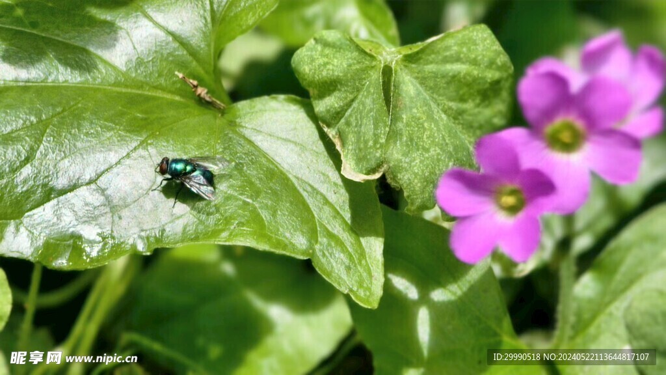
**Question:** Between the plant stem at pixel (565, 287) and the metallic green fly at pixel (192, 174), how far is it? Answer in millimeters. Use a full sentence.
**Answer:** A straight line from the metallic green fly at pixel (192, 174) to the plant stem at pixel (565, 287) would be 61 mm long.

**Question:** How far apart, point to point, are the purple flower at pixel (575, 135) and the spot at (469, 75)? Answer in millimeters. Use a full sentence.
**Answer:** The distance separating the purple flower at pixel (575, 135) and the spot at (469, 75) is roughly 17 mm.

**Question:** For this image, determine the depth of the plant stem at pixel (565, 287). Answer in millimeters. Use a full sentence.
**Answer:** The z-distance from the camera to the plant stem at pixel (565, 287) is 149 mm.

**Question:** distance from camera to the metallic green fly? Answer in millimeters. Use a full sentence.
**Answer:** The metallic green fly sits 123 mm from the camera.

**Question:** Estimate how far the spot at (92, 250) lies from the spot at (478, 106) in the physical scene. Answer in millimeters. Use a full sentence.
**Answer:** The Euclidean distance from the spot at (478, 106) to the spot at (92, 250) measures 54 mm.

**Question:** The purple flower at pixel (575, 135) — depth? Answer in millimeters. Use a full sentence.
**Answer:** The camera depth at the purple flower at pixel (575, 135) is 134 mm.

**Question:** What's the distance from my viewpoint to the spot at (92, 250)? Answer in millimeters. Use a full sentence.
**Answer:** The spot at (92, 250) appears at a camera distance of 121 mm.

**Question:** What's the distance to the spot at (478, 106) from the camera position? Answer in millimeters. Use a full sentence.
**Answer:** Measured from the camera, the spot at (478, 106) is 135 mm away.

